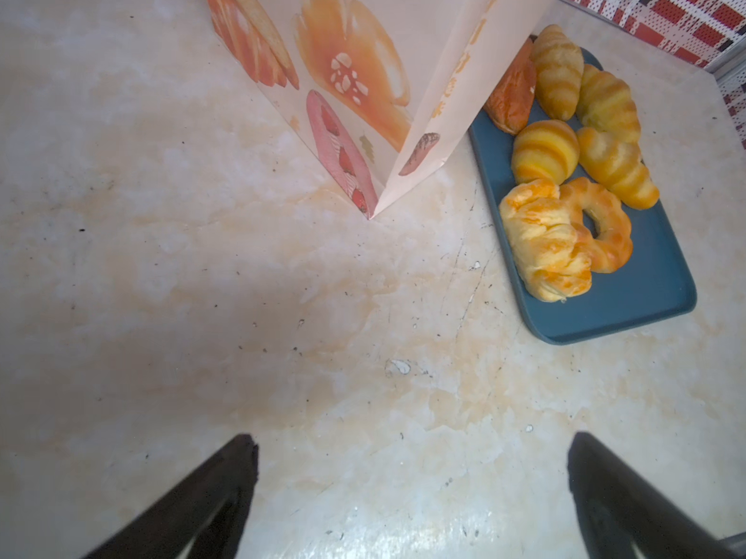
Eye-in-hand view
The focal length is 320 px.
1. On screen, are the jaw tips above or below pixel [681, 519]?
Above.
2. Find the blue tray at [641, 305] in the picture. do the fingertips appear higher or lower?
Lower.
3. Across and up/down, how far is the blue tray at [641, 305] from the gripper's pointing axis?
Right by 0.267 meters, down by 0.112 meters.
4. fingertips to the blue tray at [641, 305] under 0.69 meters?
Yes.
